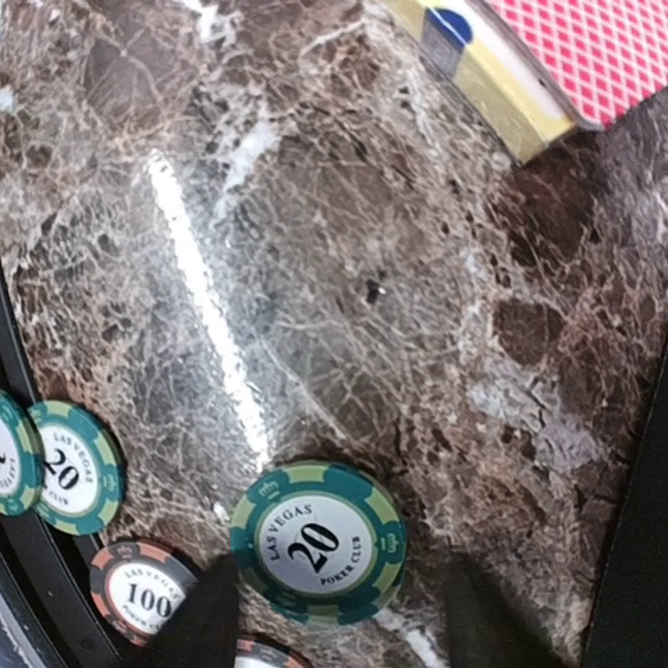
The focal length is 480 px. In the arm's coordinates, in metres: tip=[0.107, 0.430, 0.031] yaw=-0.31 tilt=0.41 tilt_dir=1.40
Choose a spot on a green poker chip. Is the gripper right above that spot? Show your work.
Green poker chip: at (317, 532)
Spot straight below the gripper: (343, 572)
Offset right in the picture ≈ -0.005 m
Offset up in the picture ≈ 0.010 m
Picture right, in the arm's axes = (cos(yaw), sin(yaw)) = (cos(-0.31), sin(-0.31)) = (0.952, -0.305)
Picture up, in the arm's axes = (-sin(yaw), cos(yaw)) = (0.305, 0.952)
Move = offset right * picture right + offset up * picture up = -0.005 * (0.952, -0.305) + 0.010 * (0.305, 0.952) = (-0.002, 0.011) m
Target = tip + move = (0.107, 0.430) + (-0.002, 0.011) = (0.105, 0.441) m
Length of the move = sqrt((-0.002)^2 + 0.011^2) = 0.011 m
Lined up (within 0.02 m)? 0.011 < 0.02, so yes
